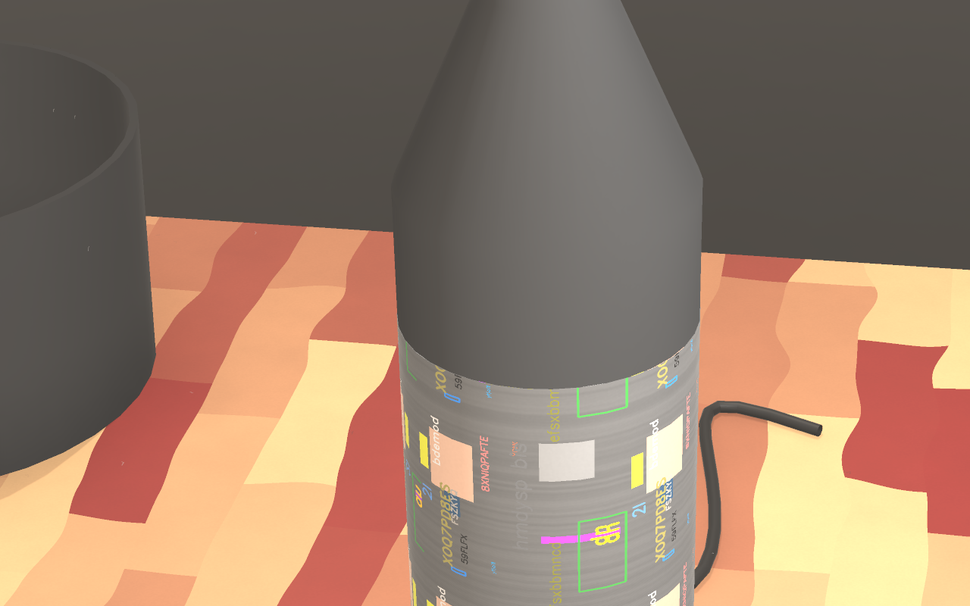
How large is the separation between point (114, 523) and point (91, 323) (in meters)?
0.07

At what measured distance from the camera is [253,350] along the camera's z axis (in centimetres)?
89.0

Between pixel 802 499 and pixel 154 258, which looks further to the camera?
pixel 154 258

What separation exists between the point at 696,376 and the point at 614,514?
0.04m

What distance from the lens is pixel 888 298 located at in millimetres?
912

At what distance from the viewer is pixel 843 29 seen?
9.456 feet

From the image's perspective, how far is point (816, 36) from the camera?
112.77 inches

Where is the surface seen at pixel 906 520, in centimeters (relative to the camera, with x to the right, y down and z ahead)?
(13.7, 7.1, 78.4)

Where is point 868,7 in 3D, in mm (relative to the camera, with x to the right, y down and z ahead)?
(466, -359, 2938)

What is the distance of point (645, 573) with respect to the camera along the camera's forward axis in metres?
0.61

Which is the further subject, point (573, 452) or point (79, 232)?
point (79, 232)

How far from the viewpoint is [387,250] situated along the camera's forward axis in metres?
0.96

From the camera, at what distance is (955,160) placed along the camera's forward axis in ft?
8.42

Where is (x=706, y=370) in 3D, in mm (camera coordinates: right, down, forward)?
(80, 24, 869)

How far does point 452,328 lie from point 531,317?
0.02 metres

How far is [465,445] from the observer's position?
0.59 metres

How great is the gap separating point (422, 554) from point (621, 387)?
0.08 m

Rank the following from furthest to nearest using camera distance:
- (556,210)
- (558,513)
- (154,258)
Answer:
(154,258) > (558,513) > (556,210)

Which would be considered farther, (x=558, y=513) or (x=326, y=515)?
(x=326, y=515)

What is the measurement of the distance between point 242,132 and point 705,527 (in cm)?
193.4

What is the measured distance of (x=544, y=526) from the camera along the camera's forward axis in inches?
23.31

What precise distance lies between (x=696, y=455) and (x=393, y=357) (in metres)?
0.28

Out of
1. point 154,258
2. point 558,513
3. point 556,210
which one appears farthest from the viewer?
point 154,258
